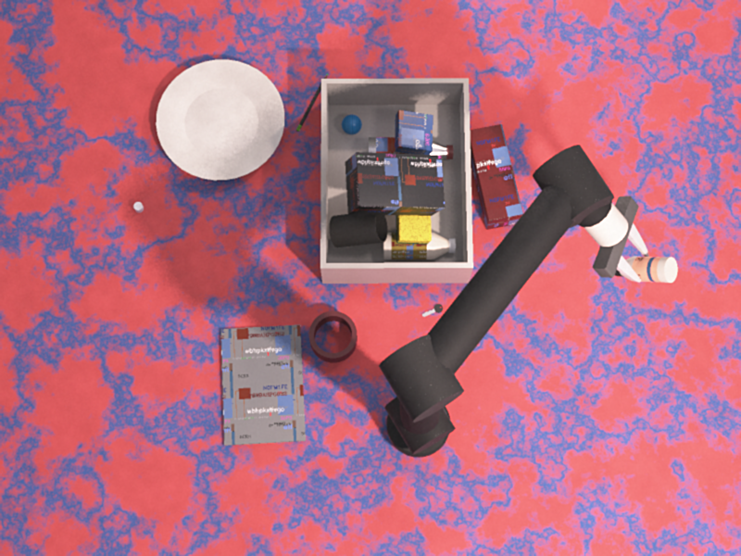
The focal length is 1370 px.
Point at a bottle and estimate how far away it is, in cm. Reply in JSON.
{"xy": [652, 269], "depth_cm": 243.6}
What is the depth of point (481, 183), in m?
2.788
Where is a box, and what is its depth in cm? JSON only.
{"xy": [395, 183], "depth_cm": 266.0}
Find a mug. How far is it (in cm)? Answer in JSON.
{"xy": [357, 230], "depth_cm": 272.8}
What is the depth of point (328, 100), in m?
2.871
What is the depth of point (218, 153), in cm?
286.8
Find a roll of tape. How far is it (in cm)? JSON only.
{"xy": [332, 318], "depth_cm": 275.5}
